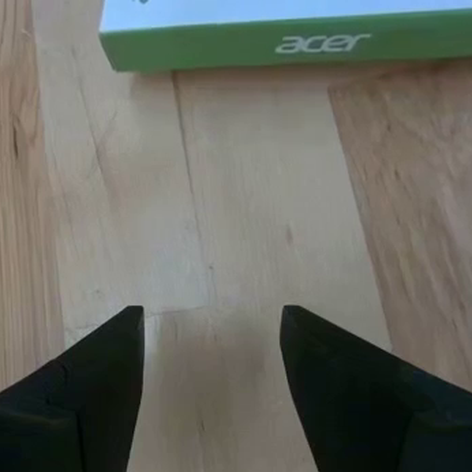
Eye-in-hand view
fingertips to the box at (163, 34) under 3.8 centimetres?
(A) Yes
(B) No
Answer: B
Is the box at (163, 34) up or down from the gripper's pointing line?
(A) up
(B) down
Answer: A
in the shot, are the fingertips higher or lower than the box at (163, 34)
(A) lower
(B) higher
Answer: A
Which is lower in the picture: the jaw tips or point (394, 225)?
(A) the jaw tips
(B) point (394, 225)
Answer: A
